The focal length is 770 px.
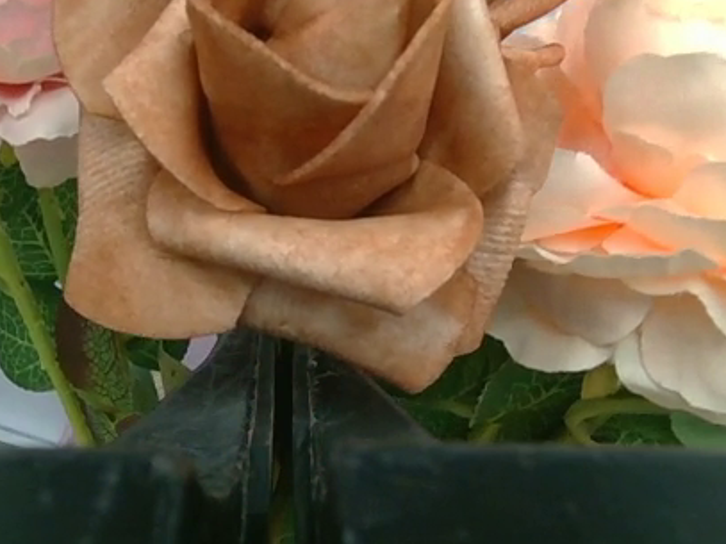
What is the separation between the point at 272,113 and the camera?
0.07m

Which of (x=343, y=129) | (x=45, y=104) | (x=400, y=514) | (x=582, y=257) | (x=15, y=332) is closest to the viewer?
(x=400, y=514)

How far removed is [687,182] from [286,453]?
0.196 feet

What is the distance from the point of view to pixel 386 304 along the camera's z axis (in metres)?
0.08

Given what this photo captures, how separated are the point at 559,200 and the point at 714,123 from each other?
0.067 ft

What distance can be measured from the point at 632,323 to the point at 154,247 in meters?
0.06

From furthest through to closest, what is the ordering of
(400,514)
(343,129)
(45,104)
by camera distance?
1. (45,104)
2. (343,129)
3. (400,514)

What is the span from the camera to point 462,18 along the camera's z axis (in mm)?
79

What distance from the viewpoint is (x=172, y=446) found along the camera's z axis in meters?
0.08

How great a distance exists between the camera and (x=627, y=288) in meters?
0.10

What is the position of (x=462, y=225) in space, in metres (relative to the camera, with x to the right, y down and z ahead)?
(0.010, -0.005, 0.083)

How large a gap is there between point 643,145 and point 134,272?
2.56 inches

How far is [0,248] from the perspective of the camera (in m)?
0.16

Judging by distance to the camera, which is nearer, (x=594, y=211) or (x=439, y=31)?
(x=439, y=31)

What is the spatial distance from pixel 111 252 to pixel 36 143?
0.224ft

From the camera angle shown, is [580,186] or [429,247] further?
[580,186]

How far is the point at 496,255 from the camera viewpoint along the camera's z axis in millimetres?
92

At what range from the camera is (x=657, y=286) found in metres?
0.10

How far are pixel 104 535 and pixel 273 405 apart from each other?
0.06 m

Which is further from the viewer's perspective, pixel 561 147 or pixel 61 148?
pixel 61 148

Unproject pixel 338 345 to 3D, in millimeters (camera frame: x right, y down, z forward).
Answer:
(-3, 8, 88)

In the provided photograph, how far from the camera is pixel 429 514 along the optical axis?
0.03 meters

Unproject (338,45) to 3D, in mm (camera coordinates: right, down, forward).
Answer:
(-3, -22, 75)
